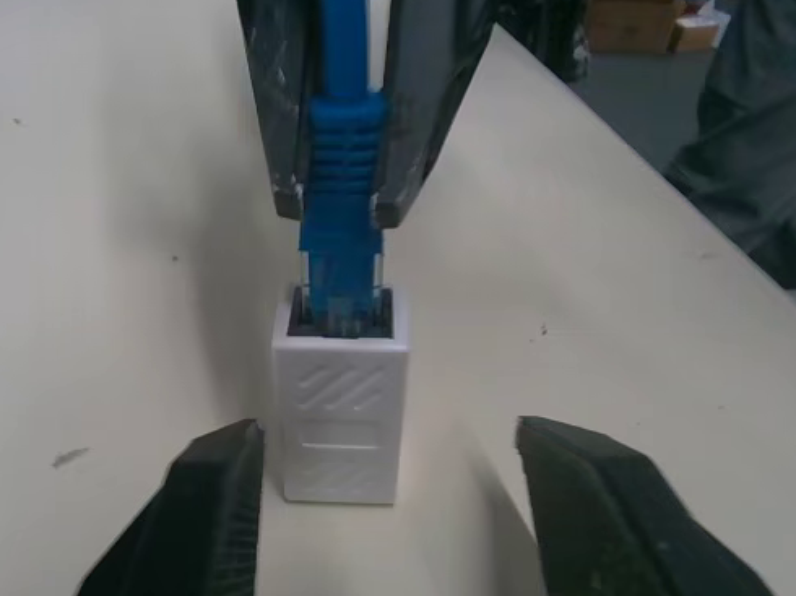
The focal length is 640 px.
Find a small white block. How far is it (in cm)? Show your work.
Location: (338, 385)
Edge pixels: (276, 397), (403, 397)
Span in the image = 403 - 276 = 127 px
Physical span: about 2.0 cm
Distance = focal length * physical span / span in the image = 640 * 2.0 / 127 = 10.1 cm
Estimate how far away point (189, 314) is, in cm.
14.8
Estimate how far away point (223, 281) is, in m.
0.156
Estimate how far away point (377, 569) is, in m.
0.104
